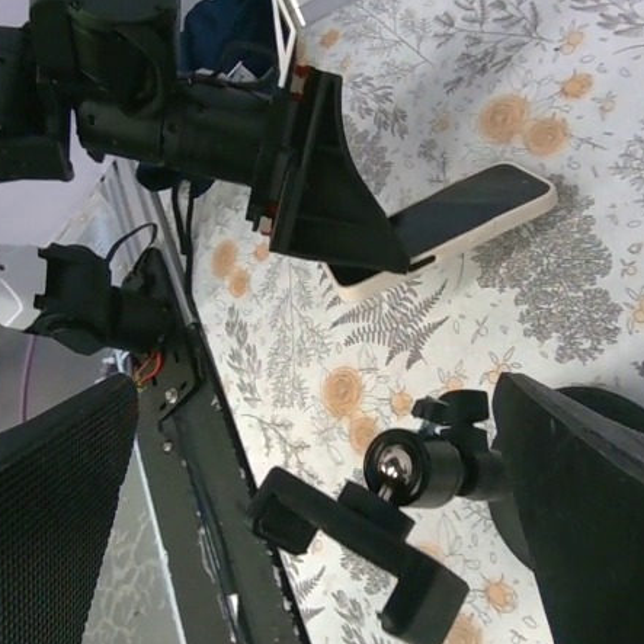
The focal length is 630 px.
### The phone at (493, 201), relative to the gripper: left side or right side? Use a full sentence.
To bring the tool in line with the phone at (493, 201), nudge it right.

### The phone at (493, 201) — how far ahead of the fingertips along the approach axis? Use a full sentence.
Projected onto the approach axis, the distance from the fingertips to the phone at (493, 201) comes to 8.7 inches.

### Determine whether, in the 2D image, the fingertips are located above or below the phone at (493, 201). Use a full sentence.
The fingertips appear below the phone at (493, 201) in the 2D image.

